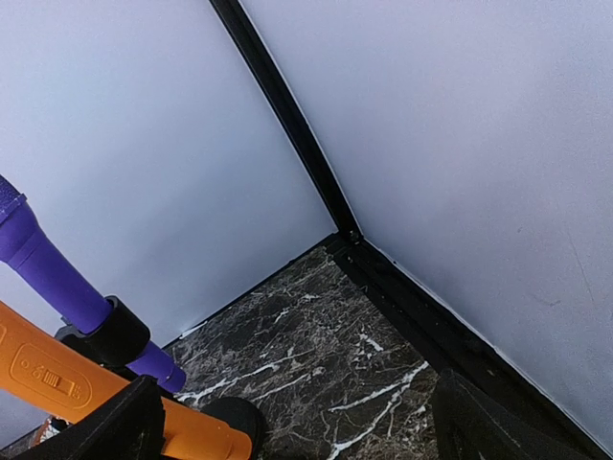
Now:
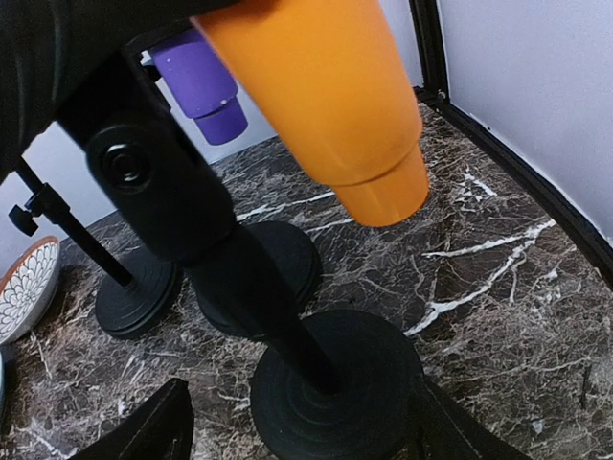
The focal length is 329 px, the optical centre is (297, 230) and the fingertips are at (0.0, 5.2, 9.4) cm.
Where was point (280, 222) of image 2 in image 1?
[234, 394]
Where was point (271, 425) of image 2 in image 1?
out of view
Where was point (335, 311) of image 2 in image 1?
[276, 457]
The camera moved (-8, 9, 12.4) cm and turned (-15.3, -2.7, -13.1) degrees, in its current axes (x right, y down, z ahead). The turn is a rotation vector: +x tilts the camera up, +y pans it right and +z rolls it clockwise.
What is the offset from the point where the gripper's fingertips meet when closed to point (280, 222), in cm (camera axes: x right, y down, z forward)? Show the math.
Same point in image 1: (234, 394)
Lens distortion: too large to triangulate
Estimated depth ≈ 29.4 cm
Right of the camera = (x - centre x) · depth / focal length = (280 - 297) · 29.4 / 329 = -1.5 cm
Down from the camera = (y - centre y) · depth / focal length = (222 - 230) · 29.4 / 329 = -0.7 cm
From the fingertips = (right, down, depth) - fingertips = (-1.5, -0.7, 29.4) - (0.0, 5.2, 9.4) = (-1.5, -5.9, 20.0) cm
Between the fingers? no
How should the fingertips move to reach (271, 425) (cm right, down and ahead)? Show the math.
Same point in image 1: out of view, so can't triangulate
Estimated depth ≈ 17.5 cm
Right of the camera ≈ -1.6 cm
Down from the camera ≈ 11.7 cm
From the fingertips = (right, down, depth) - fingertips = (-1.6, 11.7, 17.5) - (0.0, 5.2, 9.4) = (-1.6, 6.5, 8.1) cm
Between the fingers? no
